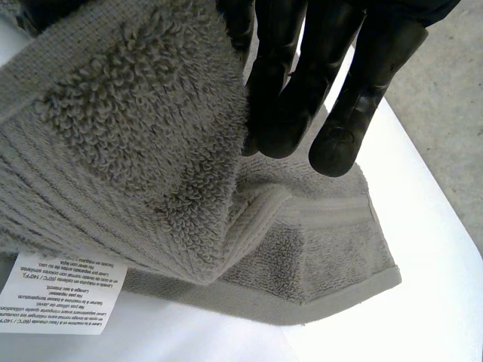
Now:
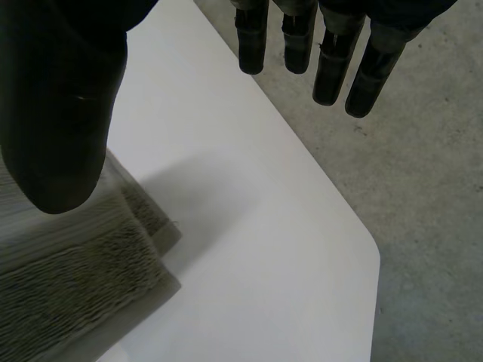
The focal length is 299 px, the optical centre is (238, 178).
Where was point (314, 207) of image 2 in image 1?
[426, 209]
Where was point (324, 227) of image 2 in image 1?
[435, 230]
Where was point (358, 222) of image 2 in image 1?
[464, 232]
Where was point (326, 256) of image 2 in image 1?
[438, 259]
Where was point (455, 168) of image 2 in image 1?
out of view
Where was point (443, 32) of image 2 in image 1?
out of view
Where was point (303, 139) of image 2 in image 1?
[414, 138]
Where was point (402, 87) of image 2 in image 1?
out of view
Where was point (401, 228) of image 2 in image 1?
out of view
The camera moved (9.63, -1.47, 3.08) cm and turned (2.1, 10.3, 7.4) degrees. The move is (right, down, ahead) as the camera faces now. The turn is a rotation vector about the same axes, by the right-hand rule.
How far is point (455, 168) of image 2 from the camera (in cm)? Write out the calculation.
In image 1: out of view, so can't triangulate
Depth by eye ~ 52.0 cm
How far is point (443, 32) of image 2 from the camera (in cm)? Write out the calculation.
In image 1: out of view, so can't triangulate
Depth by eye ~ 46.5 cm
